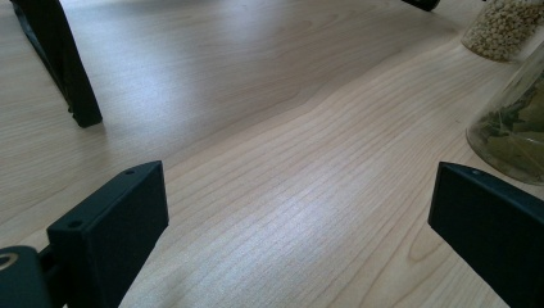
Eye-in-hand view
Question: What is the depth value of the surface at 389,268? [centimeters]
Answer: around 13.9cm

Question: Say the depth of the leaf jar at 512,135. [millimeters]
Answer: around 185mm

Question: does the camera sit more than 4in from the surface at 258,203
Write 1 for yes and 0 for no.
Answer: 1

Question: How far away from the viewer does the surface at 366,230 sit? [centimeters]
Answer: around 15.1cm

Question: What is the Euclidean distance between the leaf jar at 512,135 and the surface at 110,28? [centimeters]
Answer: around 32.8cm

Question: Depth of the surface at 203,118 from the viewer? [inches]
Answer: around 7.5in

